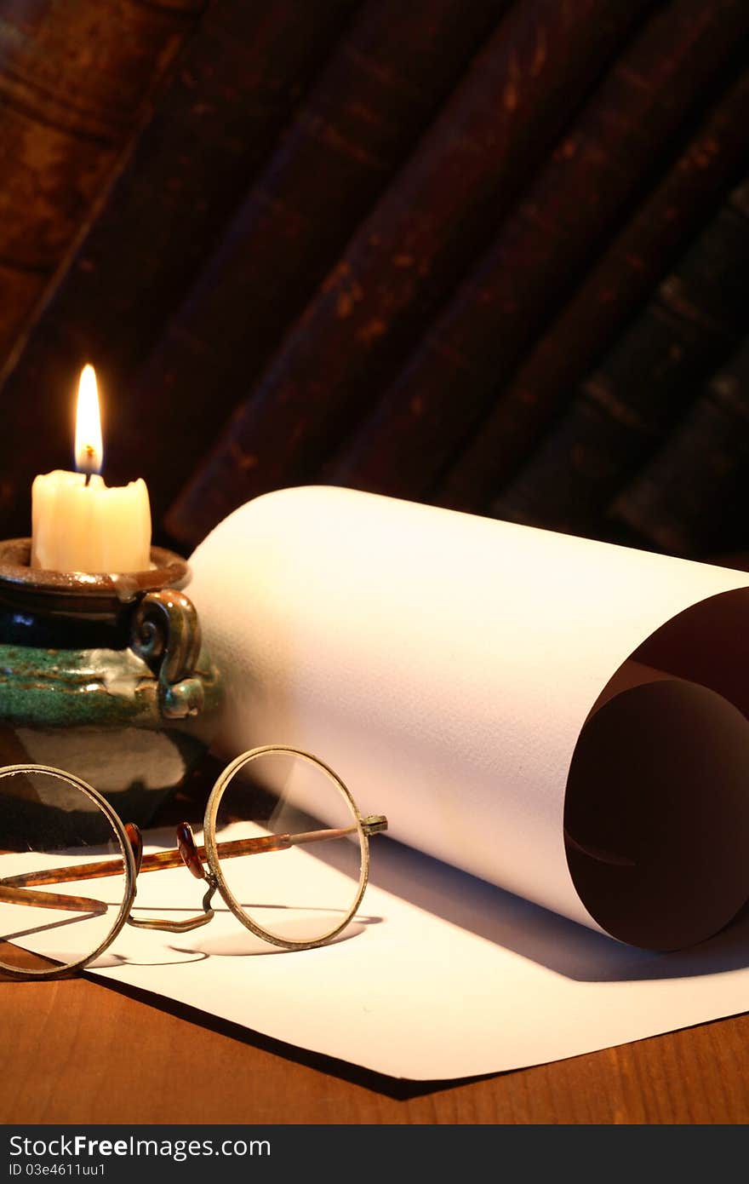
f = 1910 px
For this image, is the eyeglass lens at (300,852) less than 40 inches away from the camera? (Y/N)
Y.
quick q: the eyeglass nose bridge at (199,874) farther from cam than the candle flame at (88,424)? (Y/N)
N.
Please report the distance between the lens and pixel (631,726). Measure in inches. No need to be exact. Say it as you would aloud.
Seventeen inches.
Give me the range from the camera to the candle holder handle at (170,649). Measure in inches. No need to be exact. Say it as you would aloud.
Seventeen inches.
